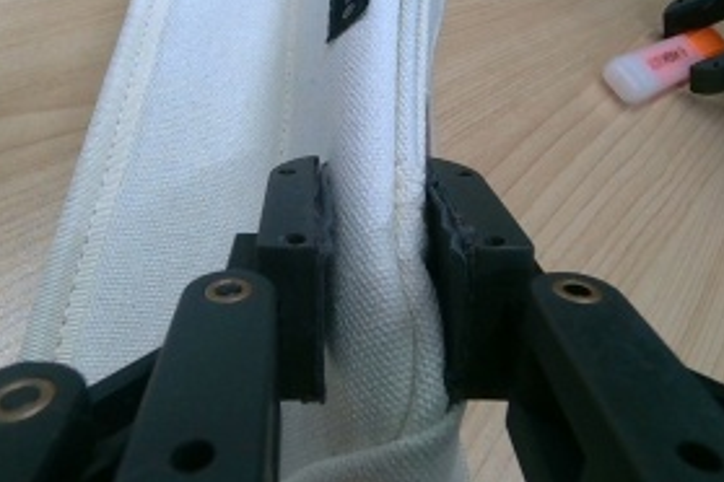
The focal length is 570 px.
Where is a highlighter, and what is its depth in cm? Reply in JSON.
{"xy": [642, 73], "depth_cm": 29.3}
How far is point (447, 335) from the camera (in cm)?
9.0
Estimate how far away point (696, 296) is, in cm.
24.0
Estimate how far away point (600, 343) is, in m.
0.065
